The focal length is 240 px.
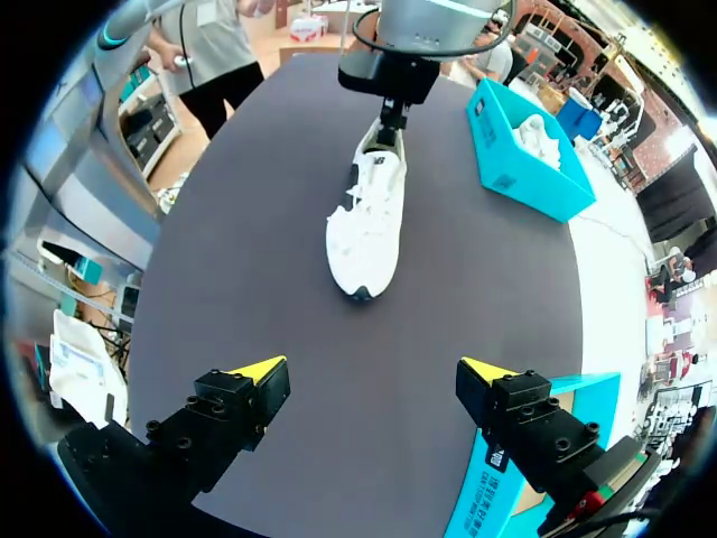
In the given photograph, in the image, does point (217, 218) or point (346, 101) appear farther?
point (346, 101)

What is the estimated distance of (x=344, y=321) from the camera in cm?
33.4

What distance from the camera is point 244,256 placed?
0.336 metres

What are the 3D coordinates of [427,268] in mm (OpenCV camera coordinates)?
(87, -12, 380)

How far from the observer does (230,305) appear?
1.017 feet

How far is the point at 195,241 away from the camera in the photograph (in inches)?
12.86

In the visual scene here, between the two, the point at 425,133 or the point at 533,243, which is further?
the point at 425,133

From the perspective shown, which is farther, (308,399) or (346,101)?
(346,101)

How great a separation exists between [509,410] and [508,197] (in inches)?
21.41

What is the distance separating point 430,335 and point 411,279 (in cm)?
9.3

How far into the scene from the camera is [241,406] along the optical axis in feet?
0.205

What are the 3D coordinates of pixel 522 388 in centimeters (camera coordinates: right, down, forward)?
(5.2, 4.0, 6.4)

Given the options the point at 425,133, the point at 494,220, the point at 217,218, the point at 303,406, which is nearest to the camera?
the point at 303,406

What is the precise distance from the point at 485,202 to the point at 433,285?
23.9cm

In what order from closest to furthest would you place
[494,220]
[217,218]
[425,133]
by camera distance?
1. [217,218]
2. [494,220]
3. [425,133]

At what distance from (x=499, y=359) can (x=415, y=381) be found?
16.1cm

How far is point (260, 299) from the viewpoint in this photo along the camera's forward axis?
0.322m

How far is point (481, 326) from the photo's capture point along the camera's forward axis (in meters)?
0.366

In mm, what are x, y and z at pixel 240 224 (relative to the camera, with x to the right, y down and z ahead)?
(-228, -87, 350)

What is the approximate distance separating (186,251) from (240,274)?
12.9 cm

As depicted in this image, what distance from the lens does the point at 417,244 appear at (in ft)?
1.280

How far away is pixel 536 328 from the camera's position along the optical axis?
38.4 cm

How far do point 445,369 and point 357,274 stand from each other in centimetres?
20.1
